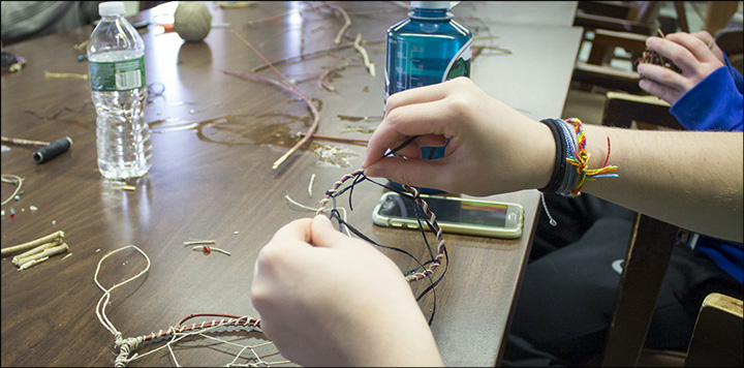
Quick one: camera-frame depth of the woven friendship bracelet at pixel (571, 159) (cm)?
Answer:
70.5cm
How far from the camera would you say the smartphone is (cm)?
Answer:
80.8cm
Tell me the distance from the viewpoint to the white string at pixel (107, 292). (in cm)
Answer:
68.7cm
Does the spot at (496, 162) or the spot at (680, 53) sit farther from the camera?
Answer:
the spot at (680, 53)
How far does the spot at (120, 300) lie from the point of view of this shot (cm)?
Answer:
67.9cm
